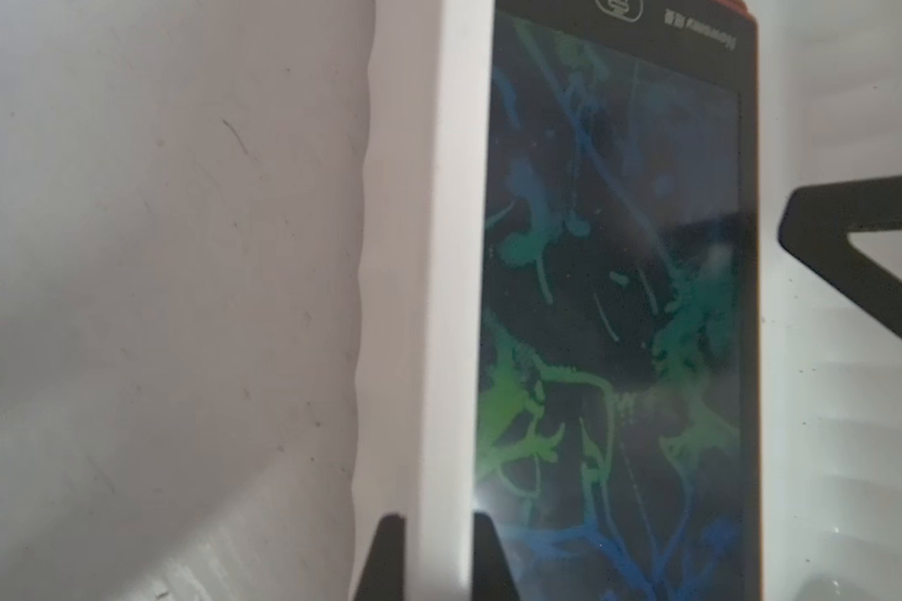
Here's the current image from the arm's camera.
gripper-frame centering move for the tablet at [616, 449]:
Right by 5.7 centimeters / down by 2.3 centimeters
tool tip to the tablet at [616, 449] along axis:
4.4 centimeters
